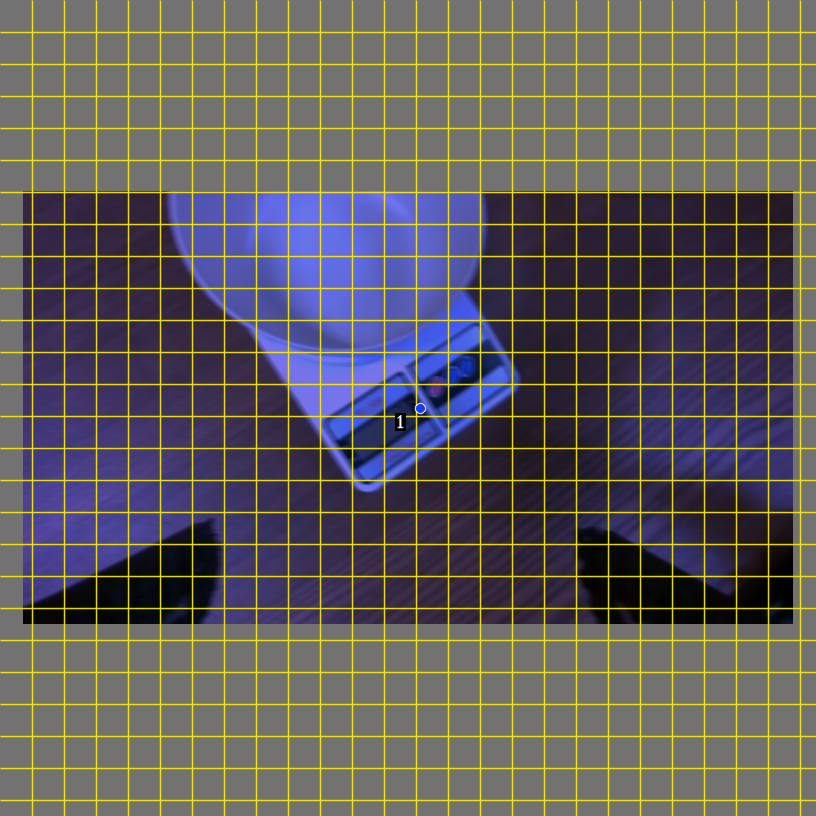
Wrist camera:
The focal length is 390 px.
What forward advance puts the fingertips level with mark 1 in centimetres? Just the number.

18.9

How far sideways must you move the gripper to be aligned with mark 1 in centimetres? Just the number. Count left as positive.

-0.9

